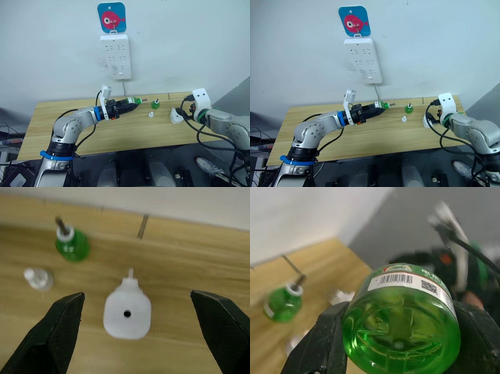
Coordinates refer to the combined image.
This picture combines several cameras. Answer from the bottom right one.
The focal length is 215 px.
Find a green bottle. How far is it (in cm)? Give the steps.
Location: (401, 323)
Edges: (342, 329), (456, 318)
Size in the image = √((456 − 342)² + (329 − 318)²) = 115 px
Real size ≈ 4.2 cm
Distance from the camera = focal length × real size / size in the image = 215 × 4.2 / 115 = 7.9 cm
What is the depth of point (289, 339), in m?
0.283
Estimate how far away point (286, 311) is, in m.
0.283
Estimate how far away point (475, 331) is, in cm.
6.9
